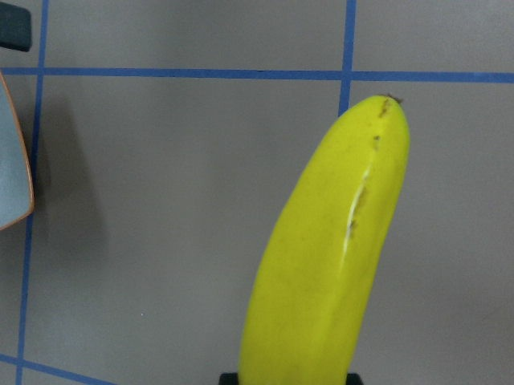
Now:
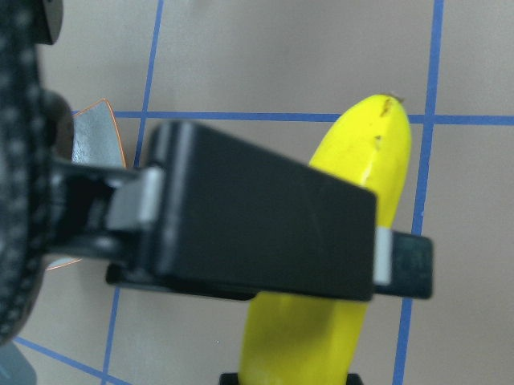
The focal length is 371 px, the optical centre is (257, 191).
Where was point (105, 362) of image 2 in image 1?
[19, 347]
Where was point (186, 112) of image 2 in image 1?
[91, 68]
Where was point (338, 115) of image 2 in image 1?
[256, 71]
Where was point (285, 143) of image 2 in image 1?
[202, 102]
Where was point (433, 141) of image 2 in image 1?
[350, 98]
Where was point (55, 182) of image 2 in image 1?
moved
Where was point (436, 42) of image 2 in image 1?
out of view
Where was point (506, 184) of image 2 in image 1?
[417, 139]
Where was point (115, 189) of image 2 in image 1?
moved
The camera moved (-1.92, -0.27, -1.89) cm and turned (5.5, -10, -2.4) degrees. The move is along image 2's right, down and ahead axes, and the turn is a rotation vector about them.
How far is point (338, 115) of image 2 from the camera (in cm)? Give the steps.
Match in image 1: (256, 71)
Lens distortion: small
With the camera's turn undone = (256, 71) rotated by (-5.5, 10, 2.4) degrees = (325, 109)
Shift in x = 325 − 338 = -13 px
Pixels from centre = 325 − 257 = 68 px
Depth = (focal length × move right − pixels from centre × move ahead) ÷ shift = (371 × (-1.92) − 68 × (-1.89)) ÷ (-13) = (-712.32 − (-128.52)) ÷ (-13) = -583.8 ÷ (-13) = 44.9 cm
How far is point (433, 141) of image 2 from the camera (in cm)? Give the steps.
Match in image 1: (350, 98)
Lens distortion: small
With the camera's turn undone = (350, 98) rotated by (-5.5, 10, 2.4) degrees = (423, 136)
Shift in x = 423 − 433 = -10 px
Pixels from centre = 423 − 257 = 166 px
Depth = (focal length × move right − pixels from centre × move ahead) ÷ shift = (371 × (-1.92) − 166 × (-1.89)) ÷ (-10) = (-712.32 − (-313.74)) ÷ (-10) = -398.58 ÷ (-10) = 39.9 cm
